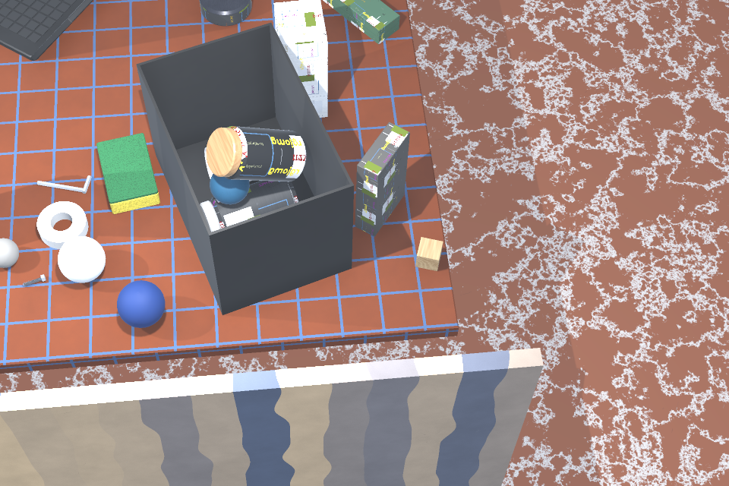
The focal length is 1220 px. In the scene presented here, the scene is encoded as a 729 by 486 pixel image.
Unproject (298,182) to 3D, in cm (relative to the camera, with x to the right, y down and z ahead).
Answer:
(-10.0, -9.2, 185.2)

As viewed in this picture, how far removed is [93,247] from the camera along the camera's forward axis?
5.648ft

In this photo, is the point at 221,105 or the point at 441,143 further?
the point at 441,143

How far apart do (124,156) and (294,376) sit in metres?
0.723

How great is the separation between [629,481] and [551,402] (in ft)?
0.690

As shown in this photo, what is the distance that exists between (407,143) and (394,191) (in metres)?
0.093

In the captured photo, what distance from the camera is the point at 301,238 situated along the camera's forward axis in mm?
1649

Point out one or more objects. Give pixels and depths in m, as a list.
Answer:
- hex key [67, 187]: 1.835 m

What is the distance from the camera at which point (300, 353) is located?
8.007 feet

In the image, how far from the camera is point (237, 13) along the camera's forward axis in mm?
1988

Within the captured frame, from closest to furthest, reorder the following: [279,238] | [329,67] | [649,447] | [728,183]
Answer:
[279,238] < [329,67] < [649,447] < [728,183]

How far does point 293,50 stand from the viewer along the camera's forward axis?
1.770m

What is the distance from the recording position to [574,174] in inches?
105.44

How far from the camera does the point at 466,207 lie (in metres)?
2.627

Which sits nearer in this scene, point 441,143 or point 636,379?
point 636,379

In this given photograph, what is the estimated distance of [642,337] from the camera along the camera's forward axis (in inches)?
97.50

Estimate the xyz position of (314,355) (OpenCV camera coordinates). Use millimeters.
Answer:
(-100, 224, 2440)

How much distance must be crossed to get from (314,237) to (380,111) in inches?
13.66
